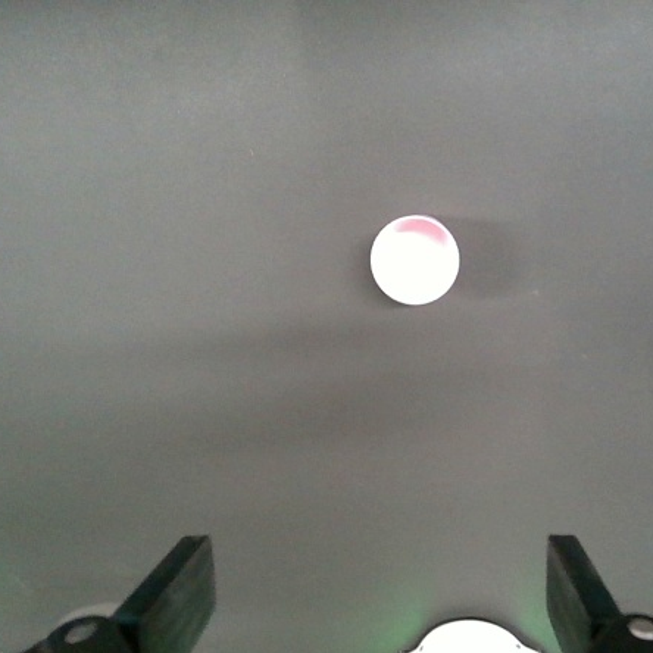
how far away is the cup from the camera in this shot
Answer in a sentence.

Measured from the camera, the cup is 0.549m away.

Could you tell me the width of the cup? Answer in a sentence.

The cup is approximately 0.084m in width.

